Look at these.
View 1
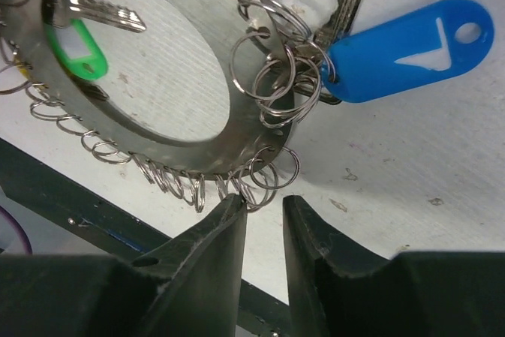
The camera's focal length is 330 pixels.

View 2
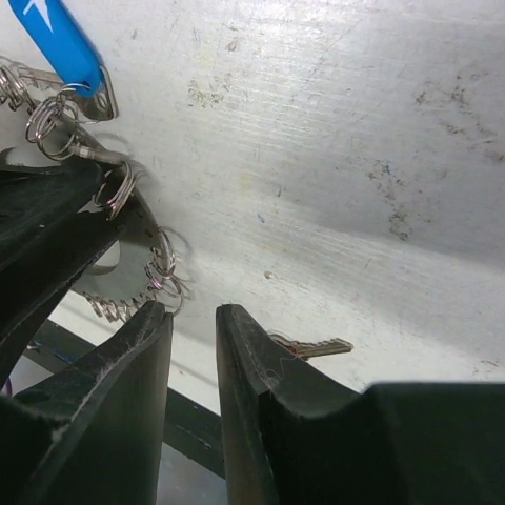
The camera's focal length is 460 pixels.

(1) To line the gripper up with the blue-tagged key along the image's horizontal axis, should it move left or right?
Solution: left
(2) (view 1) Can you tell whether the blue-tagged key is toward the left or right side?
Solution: right
